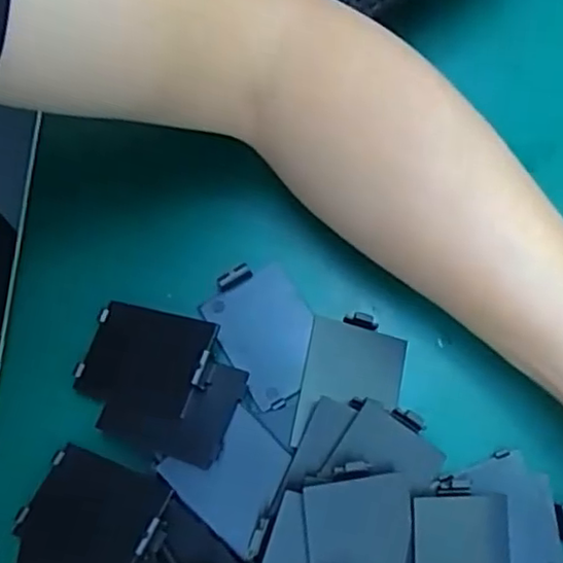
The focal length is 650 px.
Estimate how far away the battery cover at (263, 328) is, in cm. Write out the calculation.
Edge pixels: (226, 274), (297, 393)
Real size ≈ 6.5 cm
Size in pixels = √((297 - 226)² + (393 - 274)²) = 139 px
Depth = focal length × real size / size in pixels = 650 × 6.5 / 139 = 30.4 cm
